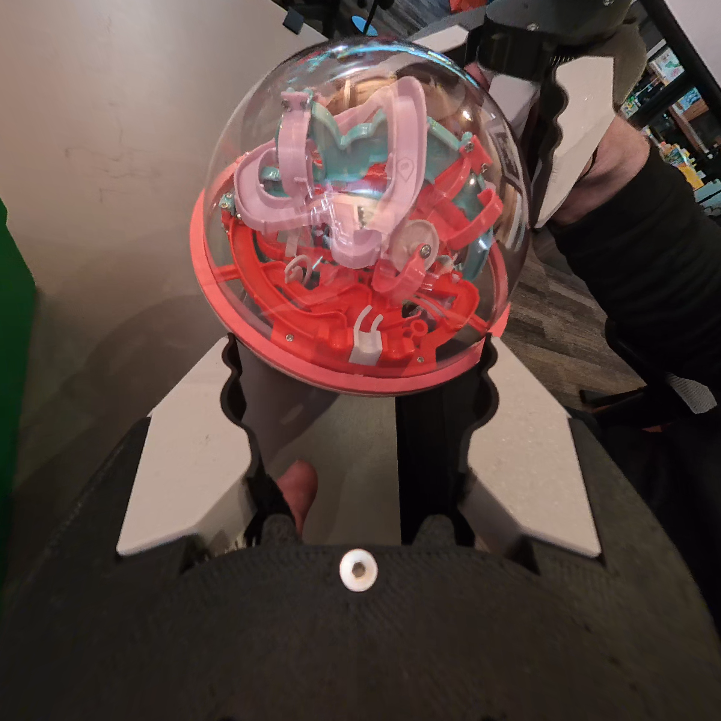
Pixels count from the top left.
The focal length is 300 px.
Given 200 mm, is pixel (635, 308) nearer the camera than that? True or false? false
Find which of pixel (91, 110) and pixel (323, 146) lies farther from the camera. pixel (91, 110)
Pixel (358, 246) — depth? around 95 mm
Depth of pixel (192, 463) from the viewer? around 71 mm
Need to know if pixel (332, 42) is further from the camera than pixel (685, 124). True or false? false
